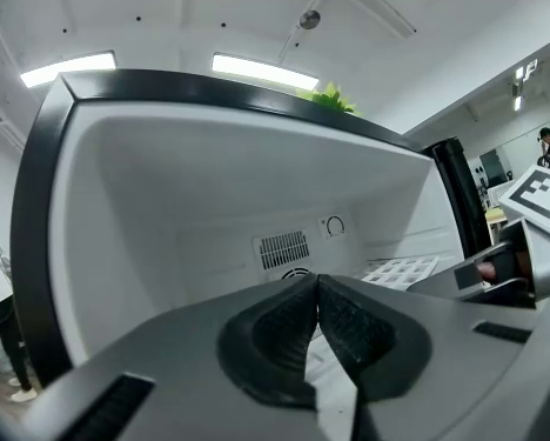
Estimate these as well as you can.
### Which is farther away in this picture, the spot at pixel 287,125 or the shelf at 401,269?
shelf at 401,269

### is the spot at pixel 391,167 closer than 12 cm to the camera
No.

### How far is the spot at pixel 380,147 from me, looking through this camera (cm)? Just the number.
12.5

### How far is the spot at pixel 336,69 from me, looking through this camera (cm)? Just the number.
217.2

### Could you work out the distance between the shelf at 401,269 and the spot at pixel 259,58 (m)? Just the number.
2.982

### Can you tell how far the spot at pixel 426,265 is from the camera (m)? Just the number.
0.207

